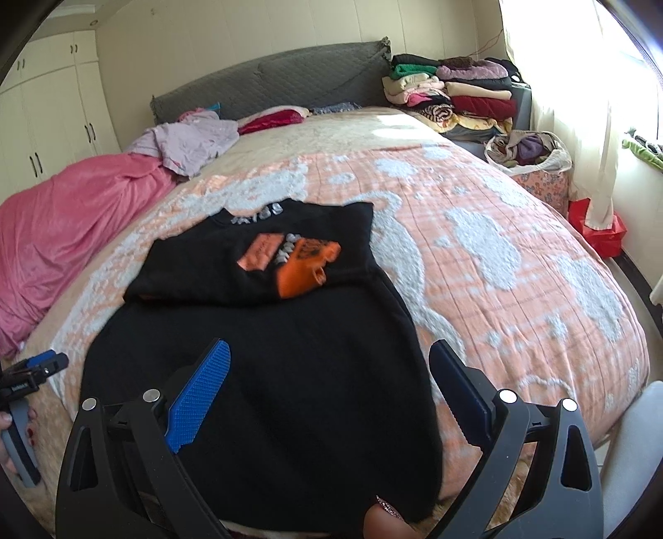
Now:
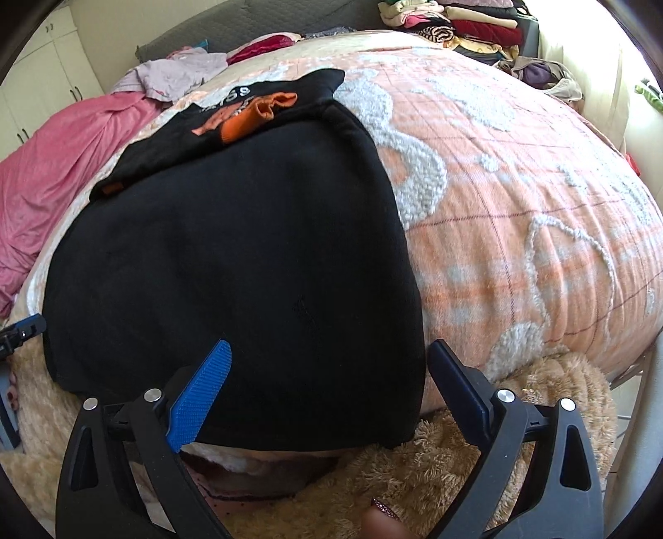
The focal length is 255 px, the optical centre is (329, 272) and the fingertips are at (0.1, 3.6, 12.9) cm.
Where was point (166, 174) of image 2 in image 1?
[224, 316]
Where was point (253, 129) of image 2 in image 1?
[308, 290]
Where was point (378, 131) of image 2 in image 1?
[416, 307]
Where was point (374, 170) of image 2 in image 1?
[416, 356]
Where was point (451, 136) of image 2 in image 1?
[470, 312]
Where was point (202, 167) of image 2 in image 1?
[261, 322]
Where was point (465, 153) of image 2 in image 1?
[479, 332]
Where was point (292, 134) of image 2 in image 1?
[345, 305]
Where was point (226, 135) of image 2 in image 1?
[283, 290]
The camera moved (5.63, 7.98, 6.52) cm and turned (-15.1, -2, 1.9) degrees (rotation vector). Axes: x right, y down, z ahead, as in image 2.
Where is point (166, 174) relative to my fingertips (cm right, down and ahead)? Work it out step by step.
Same point in image 1: (224, 316)
Lens distortion: too large to triangulate
Depth by eye ≈ 20.0 cm
Right of the camera ≈ -16.1 cm
Down from the camera ≈ -9.6 cm
From the fingertips = (right, down, depth) − fingertips = (-16.1, -9.6, 20.0) − (0.1, 3.6, 12.9) = (-16.2, -13.2, 7.1) cm
Would the fingertips close on that exact spot? no
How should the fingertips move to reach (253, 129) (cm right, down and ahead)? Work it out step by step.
Same point in image 1: (308, 290)
Lens distortion: too large to triangulate
Depth by eye ≈ 20.1 cm
Right of the camera ≈ -7.1 cm
Down from the camera ≈ -13.2 cm
From the fingertips = (right, down, depth) − fingertips = (-7.1, -13.2, 20.1) − (0.1, 3.6, 12.9) = (-7.2, -16.8, 7.2) cm
Would the fingertips close on that exact spot? no
